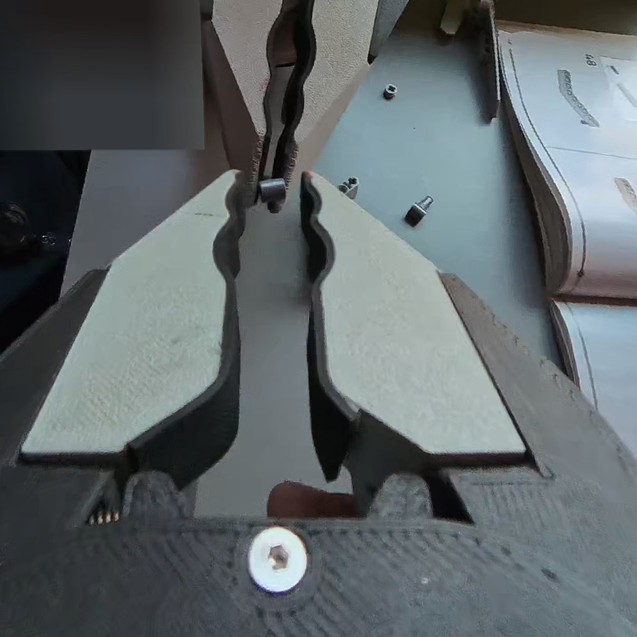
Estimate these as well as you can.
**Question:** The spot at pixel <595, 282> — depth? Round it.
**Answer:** Roughly 25 cm.

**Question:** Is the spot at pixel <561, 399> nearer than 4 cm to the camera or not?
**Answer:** no

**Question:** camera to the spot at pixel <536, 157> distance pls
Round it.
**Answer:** Its depth is about 26 cm.

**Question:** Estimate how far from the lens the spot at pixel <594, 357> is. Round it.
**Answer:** Looks like 25 cm.

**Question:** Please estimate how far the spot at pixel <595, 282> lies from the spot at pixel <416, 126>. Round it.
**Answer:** I'd say 12 cm.

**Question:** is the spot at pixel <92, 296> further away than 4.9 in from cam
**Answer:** no

